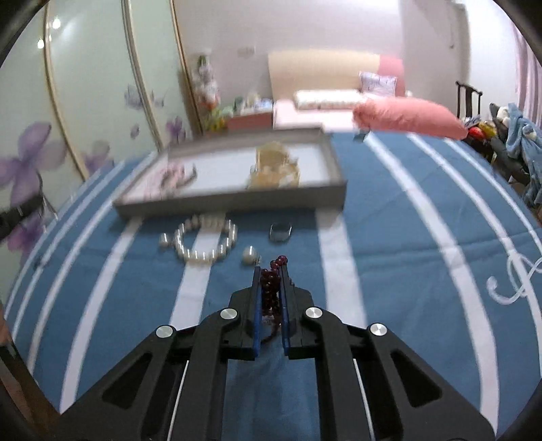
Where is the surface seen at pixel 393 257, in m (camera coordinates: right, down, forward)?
(0.110, 0.034, 0.164)

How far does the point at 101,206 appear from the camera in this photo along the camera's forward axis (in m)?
0.314

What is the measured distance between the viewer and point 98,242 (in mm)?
234

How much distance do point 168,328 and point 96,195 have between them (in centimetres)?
49.1

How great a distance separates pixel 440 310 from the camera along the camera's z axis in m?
0.116

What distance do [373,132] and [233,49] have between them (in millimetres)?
2015

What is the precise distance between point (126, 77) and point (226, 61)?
1109mm

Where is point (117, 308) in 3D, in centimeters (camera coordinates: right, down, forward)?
(-15.5, 8.9, 15.5)

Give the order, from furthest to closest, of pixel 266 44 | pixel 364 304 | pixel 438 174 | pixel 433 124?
1. pixel 266 44
2. pixel 433 124
3. pixel 438 174
4. pixel 364 304

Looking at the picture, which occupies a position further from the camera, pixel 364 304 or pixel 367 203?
pixel 367 203

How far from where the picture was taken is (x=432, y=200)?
21.1 centimetres

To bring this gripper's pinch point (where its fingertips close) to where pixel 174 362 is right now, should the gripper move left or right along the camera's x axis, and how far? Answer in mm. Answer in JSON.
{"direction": "left", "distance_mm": 34}

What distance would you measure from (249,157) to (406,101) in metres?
1.226

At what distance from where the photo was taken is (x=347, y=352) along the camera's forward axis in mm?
52

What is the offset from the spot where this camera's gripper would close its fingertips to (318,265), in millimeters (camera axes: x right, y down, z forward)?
(40, 2, 43)

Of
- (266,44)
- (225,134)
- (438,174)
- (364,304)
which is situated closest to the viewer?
(364,304)

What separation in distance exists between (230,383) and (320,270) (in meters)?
0.115

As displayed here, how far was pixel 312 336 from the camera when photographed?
0.214 feet

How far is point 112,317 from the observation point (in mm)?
147

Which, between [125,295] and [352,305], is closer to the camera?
[352,305]

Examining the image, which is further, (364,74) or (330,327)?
(364,74)

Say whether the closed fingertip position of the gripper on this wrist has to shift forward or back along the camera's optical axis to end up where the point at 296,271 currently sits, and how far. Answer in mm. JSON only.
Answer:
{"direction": "forward", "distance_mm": 43}

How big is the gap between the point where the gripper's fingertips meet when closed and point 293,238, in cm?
7.5

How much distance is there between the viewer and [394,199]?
221 millimetres

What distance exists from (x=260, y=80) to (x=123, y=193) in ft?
6.770

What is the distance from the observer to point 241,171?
312mm

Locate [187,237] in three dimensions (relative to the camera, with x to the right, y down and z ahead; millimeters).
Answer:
(-93, 19, 219)
